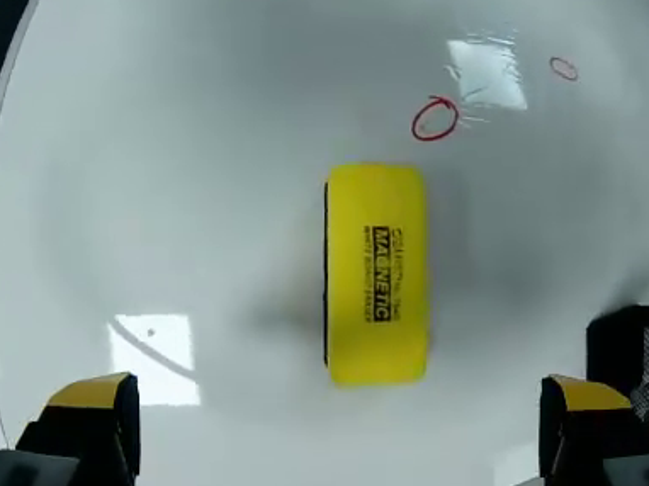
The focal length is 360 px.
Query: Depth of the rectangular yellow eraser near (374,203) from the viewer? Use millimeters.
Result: ~173 millimeters
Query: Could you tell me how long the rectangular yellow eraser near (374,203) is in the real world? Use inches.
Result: ~4.2 inches
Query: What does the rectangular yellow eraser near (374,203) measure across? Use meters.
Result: ~0.049 meters
